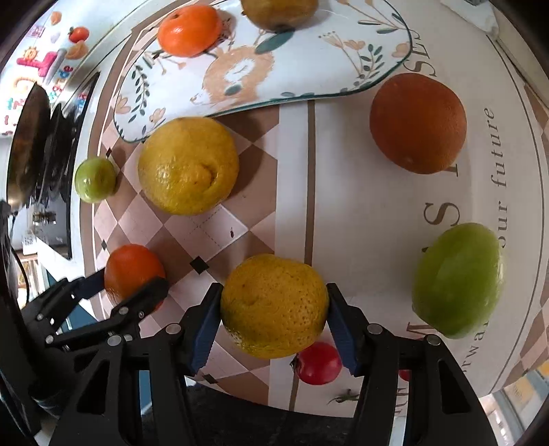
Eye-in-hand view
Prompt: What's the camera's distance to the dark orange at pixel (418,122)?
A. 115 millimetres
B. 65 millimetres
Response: B

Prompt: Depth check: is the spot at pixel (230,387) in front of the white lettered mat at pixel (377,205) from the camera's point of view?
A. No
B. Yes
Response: A

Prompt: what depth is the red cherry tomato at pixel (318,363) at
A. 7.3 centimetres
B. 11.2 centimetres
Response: B

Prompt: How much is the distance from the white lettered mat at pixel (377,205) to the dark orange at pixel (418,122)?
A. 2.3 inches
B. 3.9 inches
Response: A

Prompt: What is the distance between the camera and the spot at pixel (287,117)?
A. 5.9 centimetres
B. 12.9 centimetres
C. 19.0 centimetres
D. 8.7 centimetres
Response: B

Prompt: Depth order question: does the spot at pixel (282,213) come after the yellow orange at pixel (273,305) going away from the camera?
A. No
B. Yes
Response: B

